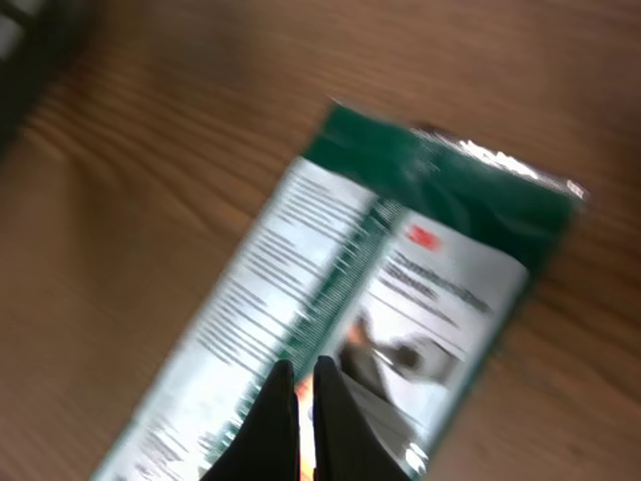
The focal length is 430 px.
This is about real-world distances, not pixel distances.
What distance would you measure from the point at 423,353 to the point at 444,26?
0.191m

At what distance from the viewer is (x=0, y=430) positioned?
0.851 ft

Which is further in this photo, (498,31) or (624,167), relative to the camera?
(498,31)

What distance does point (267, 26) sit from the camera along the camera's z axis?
0.962 ft

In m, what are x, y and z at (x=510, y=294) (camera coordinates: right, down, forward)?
(0.087, 0.025, 0.203)

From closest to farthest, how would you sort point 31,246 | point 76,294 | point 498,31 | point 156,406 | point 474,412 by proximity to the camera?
point 474,412 < point 156,406 < point 498,31 < point 76,294 < point 31,246

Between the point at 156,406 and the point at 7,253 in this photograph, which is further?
the point at 7,253

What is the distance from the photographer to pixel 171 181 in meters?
0.278

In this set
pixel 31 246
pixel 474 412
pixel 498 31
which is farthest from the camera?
pixel 31 246

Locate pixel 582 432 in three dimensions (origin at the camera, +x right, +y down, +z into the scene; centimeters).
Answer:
(11.2, 8.2, 19.1)

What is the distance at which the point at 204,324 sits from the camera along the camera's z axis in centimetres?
23.2

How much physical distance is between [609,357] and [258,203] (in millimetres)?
190

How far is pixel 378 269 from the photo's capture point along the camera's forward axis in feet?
0.713

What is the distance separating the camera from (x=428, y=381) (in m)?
0.199

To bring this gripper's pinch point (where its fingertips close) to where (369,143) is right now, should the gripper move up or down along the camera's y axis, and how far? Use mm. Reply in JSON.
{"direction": "up", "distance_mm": 89}

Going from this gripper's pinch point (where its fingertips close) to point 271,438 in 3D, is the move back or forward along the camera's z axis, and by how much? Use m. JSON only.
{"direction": "back", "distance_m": 0.030}

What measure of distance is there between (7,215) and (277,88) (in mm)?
220

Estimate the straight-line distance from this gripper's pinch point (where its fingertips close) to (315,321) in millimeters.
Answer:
122

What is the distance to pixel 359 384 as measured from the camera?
204 mm

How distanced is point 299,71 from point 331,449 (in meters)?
0.253

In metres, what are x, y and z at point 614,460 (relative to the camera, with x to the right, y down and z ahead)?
(0.122, 0.092, 0.186)

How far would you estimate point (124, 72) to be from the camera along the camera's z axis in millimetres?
315

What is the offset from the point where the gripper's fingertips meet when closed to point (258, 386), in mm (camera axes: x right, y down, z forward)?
(-26, 38, 119)

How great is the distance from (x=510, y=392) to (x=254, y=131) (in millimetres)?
201

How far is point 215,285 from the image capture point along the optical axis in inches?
9.85

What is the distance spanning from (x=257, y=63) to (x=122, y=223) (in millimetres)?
139

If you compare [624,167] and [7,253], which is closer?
[624,167]
